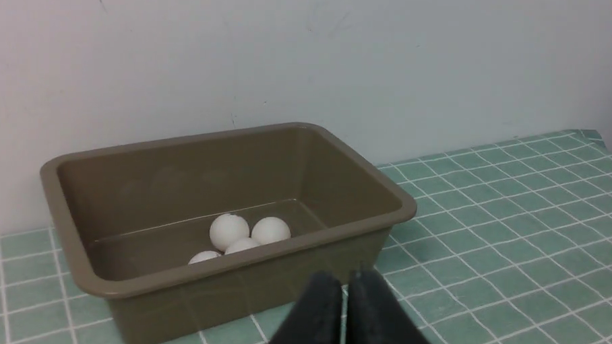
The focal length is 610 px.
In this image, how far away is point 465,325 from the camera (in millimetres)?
598

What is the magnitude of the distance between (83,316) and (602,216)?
2.266ft

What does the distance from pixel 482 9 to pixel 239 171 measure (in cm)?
37.3

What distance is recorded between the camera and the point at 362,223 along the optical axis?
0.542 m

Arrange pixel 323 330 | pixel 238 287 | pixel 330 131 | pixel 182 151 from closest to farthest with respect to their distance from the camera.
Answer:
pixel 323 330 < pixel 238 287 < pixel 182 151 < pixel 330 131

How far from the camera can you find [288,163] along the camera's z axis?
0.710 m

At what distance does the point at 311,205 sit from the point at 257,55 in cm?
18.3

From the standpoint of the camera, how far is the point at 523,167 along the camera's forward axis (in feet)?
3.169

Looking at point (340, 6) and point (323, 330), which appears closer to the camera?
point (323, 330)

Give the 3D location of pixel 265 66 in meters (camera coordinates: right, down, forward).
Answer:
(-0.045, -0.117, 0.672)

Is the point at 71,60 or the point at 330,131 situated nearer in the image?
the point at 71,60

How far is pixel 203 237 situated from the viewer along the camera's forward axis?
0.663 m

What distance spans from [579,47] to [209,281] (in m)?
0.675

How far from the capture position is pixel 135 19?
0.583 m

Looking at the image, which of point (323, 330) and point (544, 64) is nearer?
point (323, 330)

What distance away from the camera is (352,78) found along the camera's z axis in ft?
2.402

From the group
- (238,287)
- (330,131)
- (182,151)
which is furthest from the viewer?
(330,131)

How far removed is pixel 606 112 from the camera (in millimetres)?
996

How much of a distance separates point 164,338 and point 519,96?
61.7 centimetres

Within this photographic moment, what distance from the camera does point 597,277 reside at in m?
0.707

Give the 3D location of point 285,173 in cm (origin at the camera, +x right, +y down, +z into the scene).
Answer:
(-2.4, 0.2, 71.2)

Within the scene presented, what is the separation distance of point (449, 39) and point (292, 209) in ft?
0.971

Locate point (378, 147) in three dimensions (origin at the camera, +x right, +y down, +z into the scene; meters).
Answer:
(0.097, -0.033, 0.809)
